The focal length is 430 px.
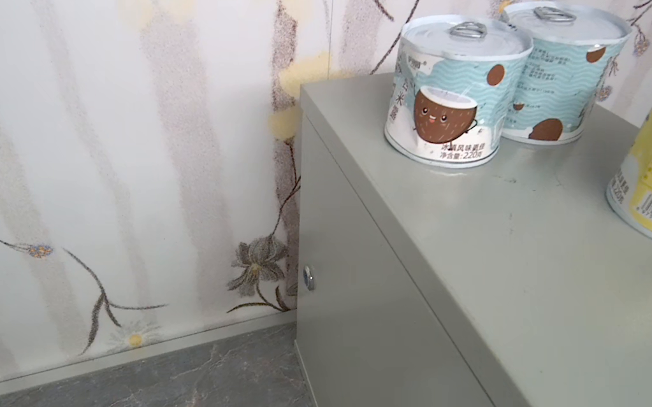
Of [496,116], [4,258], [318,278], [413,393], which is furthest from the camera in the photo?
[4,258]

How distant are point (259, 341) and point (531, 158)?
421 millimetres

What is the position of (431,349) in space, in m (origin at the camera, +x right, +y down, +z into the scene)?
(0.053, 0.071, 0.222)

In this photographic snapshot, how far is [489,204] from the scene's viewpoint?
0.257 m

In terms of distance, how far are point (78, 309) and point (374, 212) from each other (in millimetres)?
452

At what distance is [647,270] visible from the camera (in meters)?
0.222

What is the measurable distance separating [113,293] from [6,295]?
4.89 inches

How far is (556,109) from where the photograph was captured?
301mm

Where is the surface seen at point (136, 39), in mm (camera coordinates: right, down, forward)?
(-180, -144, 401)

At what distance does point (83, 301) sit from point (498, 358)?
519mm

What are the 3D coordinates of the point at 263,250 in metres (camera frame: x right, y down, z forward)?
(-0.089, 0.064, 0.593)

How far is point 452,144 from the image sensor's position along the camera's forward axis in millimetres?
276

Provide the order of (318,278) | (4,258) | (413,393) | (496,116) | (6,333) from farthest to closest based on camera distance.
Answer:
(6,333), (4,258), (318,278), (496,116), (413,393)

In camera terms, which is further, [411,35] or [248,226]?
[248,226]

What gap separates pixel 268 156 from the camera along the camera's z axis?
0.523 m

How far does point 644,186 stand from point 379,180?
13.1 centimetres

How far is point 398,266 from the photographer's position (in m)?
0.245

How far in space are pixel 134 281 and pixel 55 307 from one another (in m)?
0.105

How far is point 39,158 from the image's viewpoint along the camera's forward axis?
412mm

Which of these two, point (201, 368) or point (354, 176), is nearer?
point (354, 176)

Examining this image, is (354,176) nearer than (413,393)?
No

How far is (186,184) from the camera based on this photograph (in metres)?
0.496

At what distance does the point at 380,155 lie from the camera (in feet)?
0.959
